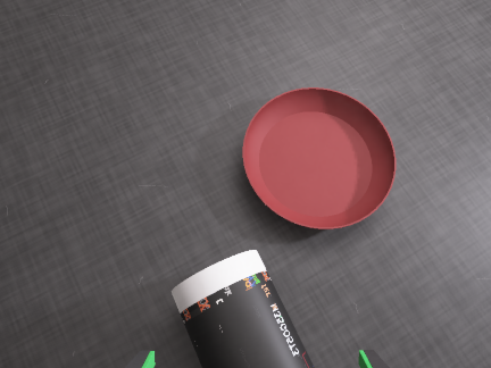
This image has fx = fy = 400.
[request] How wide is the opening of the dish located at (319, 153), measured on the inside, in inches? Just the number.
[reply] 5
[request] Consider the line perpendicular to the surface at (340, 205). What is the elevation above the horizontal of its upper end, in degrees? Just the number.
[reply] 89
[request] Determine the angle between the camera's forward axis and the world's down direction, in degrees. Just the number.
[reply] 20
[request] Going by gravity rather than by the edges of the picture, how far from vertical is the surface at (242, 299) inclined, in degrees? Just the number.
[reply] 77
